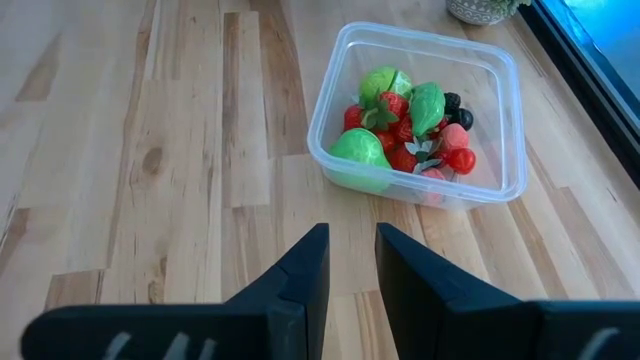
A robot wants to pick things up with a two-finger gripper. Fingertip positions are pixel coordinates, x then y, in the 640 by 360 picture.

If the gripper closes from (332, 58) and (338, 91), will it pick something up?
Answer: No

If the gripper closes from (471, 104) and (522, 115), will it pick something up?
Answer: Yes

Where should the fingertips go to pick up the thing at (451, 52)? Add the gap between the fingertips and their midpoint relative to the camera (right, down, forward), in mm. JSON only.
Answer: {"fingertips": [[315, 83], [348, 92]], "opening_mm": 34, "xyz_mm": [8, -91, 315]}

